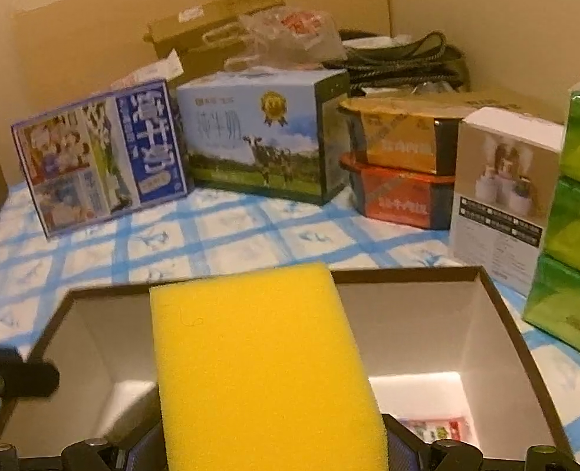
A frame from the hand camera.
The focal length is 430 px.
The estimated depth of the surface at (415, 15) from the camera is 56.4 in.
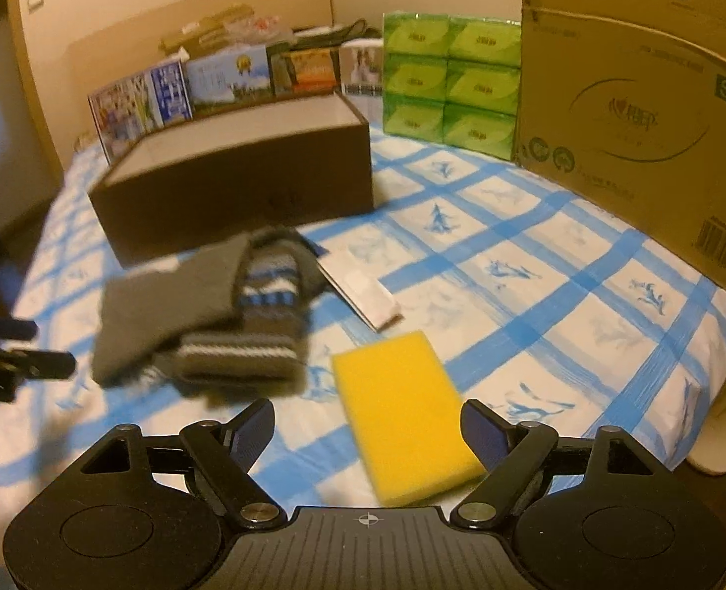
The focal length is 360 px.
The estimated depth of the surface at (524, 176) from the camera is 19.4 in.
